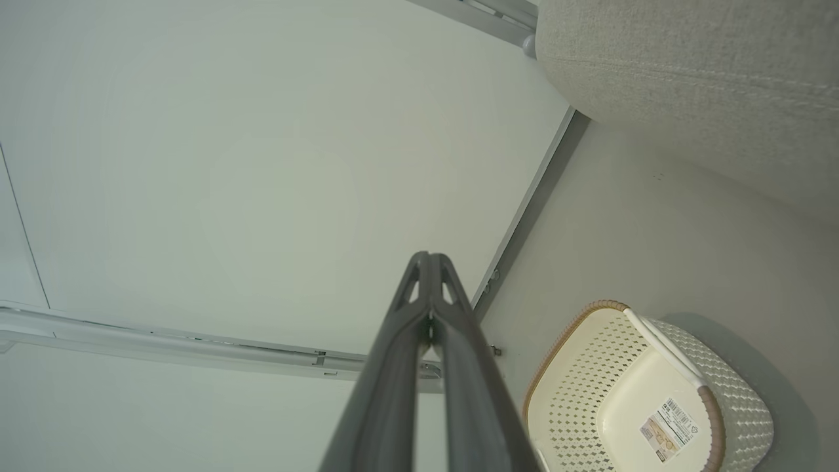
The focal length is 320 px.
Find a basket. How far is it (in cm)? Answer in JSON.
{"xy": [571, 340], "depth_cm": 48.2}
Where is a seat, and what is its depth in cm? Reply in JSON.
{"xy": [687, 79], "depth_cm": 20.0}
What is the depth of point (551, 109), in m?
0.705
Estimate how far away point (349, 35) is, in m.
0.608
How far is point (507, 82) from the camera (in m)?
0.671
